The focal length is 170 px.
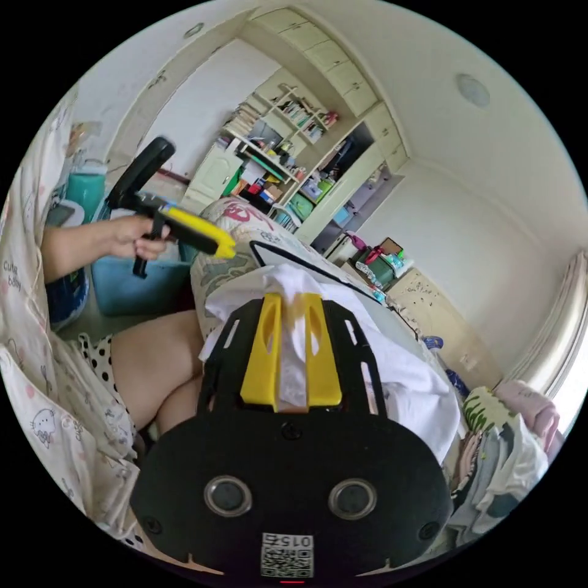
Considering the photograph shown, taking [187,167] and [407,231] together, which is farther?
[407,231]

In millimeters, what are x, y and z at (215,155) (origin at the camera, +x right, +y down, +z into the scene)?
(-935, -1716, 1519)

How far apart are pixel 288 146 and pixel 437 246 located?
9.289ft

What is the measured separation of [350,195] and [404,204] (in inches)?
41.41

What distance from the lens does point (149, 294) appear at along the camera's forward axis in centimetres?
51.4

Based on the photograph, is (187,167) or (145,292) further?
(187,167)

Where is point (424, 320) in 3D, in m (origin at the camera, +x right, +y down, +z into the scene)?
(1.885, 0.308, 2.091)

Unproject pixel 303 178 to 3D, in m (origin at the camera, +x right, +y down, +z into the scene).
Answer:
(0.136, -1.770, 2.188)

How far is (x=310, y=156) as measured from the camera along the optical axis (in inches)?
85.72

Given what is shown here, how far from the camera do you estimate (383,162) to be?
7.812 ft

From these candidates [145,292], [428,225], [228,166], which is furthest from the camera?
[428,225]

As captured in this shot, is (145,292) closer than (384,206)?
Yes

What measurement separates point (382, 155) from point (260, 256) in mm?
3616

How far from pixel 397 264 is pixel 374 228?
0.950 m

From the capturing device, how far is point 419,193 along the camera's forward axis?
92.41 inches

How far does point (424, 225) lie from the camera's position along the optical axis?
2303mm

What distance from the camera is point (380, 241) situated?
2.779m

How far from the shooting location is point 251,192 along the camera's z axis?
2.332m

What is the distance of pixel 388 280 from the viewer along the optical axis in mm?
2473

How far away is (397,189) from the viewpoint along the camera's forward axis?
2.631 meters

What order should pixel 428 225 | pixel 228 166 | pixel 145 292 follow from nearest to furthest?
1. pixel 145 292
2. pixel 228 166
3. pixel 428 225

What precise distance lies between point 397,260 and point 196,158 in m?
3.437

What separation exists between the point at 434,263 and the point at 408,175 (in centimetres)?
194.1
